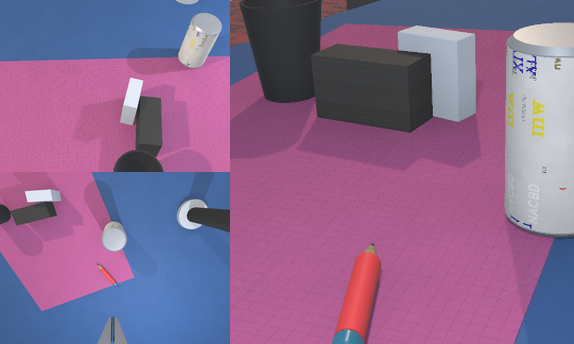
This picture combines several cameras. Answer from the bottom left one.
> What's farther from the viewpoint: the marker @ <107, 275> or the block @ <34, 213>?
That's the marker.
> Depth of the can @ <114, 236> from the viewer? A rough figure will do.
The camera is 39 centimetres from the can @ <114, 236>.
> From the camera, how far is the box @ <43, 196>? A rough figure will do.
Roughly 40 centimetres.
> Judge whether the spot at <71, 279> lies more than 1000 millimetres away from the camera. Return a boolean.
False
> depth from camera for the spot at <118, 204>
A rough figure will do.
48 centimetres.
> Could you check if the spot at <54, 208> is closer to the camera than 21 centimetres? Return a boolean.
False
